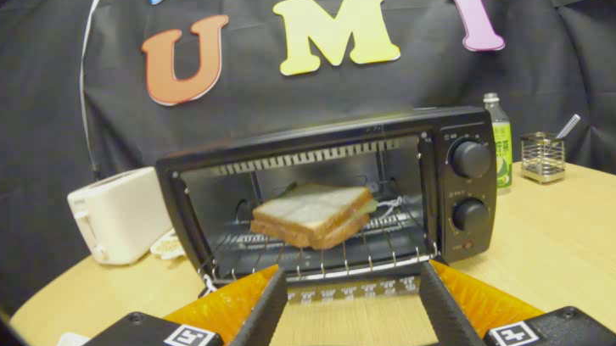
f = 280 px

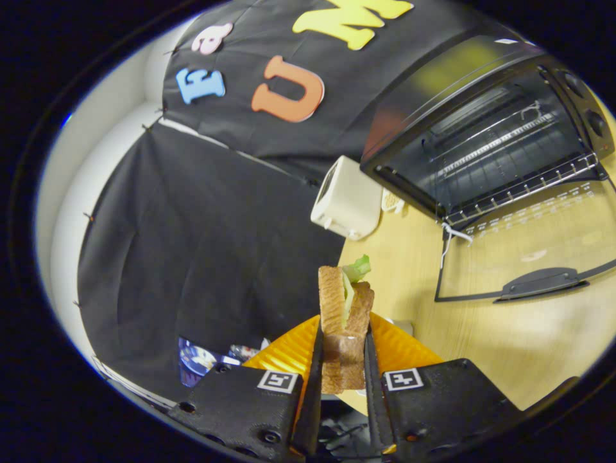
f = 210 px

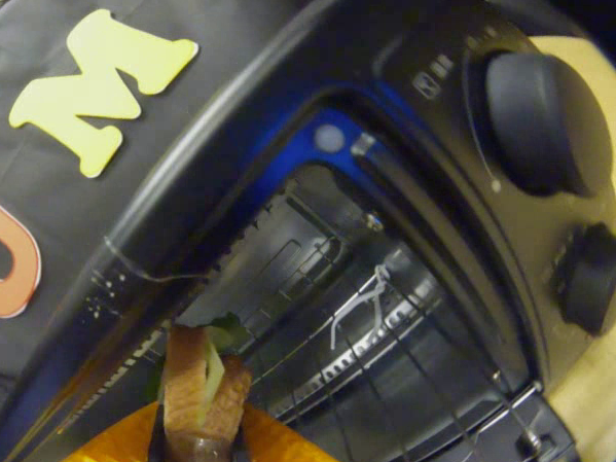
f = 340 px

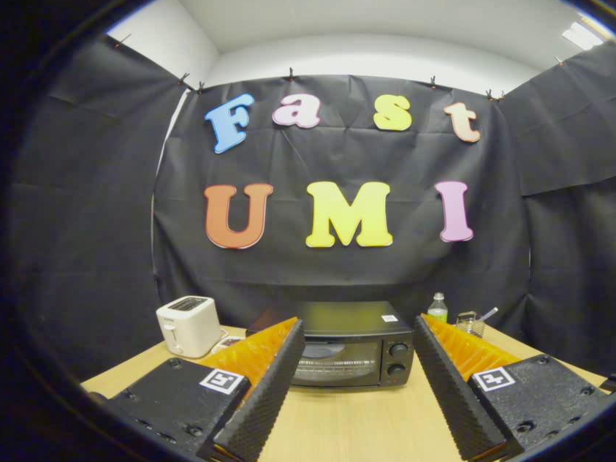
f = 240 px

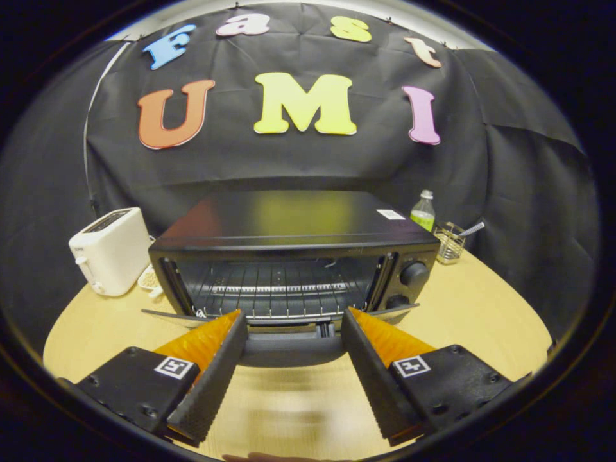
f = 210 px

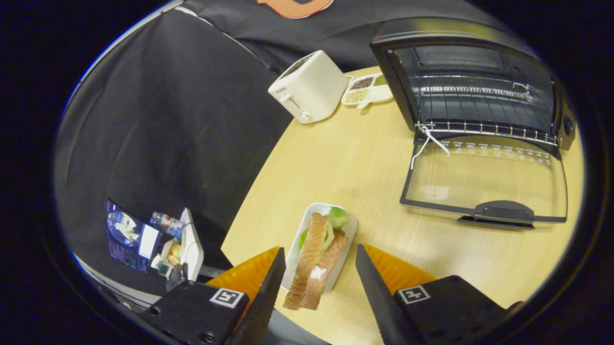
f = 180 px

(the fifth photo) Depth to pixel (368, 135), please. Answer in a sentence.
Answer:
Measured from the camera, pixel (368, 135) is 63.5 cm away.
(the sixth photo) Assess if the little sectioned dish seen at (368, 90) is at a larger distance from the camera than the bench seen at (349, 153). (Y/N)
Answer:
Y
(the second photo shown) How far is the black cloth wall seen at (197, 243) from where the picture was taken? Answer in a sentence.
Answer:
The z-distance from the camera to the black cloth wall seen at (197, 243) is 86.2 cm.
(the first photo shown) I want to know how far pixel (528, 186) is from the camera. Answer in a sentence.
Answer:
From the lens, pixel (528, 186) is about 41.4 cm away.
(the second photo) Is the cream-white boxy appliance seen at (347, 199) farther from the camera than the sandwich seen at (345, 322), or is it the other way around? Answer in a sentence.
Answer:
When the cream-white boxy appliance seen at (347, 199) and the sandwich seen at (345, 322) are compared by camera distance, the farther is the cream-white boxy appliance.
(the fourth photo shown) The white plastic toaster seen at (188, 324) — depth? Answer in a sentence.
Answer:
In camera coordinates, the white plastic toaster seen at (188, 324) has a depth of 54.2 cm.
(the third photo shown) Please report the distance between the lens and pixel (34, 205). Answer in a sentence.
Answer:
Pixel (34, 205) sits 48.3 cm from the camera.
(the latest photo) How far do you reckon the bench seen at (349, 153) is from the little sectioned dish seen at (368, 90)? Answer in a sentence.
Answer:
The distance of the bench seen at (349, 153) from the little sectioned dish seen at (368, 90) is about 22.1 cm.
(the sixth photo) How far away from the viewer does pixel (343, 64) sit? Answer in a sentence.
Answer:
The z-distance from the camera to pixel (343, 64) is 62.8 cm.
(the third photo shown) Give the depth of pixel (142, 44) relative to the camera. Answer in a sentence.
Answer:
From the lens, pixel (142, 44) is about 47.3 cm away.
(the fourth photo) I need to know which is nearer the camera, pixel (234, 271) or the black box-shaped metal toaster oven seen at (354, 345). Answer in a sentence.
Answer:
Looking at pixel (234, 271) and the black box-shaped metal toaster oven seen at (354, 345), what sits nearer the lens is the black box-shaped metal toaster oven seen at (354, 345).
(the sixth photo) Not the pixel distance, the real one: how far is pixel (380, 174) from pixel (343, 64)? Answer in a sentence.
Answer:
The straight-line distance between pixel (380, 174) and pixel (343, 64) is 63.7 cm.
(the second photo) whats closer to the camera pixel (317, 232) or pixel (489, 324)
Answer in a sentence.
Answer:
In the depth comparison of pixel (317, 232) and pixel (489, 324), the closer one is pixel (489, 324).
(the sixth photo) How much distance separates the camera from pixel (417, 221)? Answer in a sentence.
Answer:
Measured from the camera, pixel (417, 221) is 20.5 cm away.
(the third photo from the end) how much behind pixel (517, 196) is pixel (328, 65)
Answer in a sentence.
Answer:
The depth offset of pixel (328, 65) relative to pixel (517, 196) is 26.9 cm.
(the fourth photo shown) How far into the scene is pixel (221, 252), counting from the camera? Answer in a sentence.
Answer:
Pixel (221, 252) has a depth from the camera of 97.0 cm.
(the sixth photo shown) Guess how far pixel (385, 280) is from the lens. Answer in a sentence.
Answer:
Pixel (385, 280) is at a depth of 7.6 cm.
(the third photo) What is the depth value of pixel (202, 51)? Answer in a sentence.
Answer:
The depth of pixel (202, 51) is 48.9 cm.
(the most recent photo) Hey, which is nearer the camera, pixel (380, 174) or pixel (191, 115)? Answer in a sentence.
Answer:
Looking at pixel (380, 174) and pixel (191, 115), what sits nearer the lens is pixel (380, 174).
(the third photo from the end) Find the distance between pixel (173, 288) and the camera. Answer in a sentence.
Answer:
From the lens, pixel (173, 288) is about 97.5 cm away.
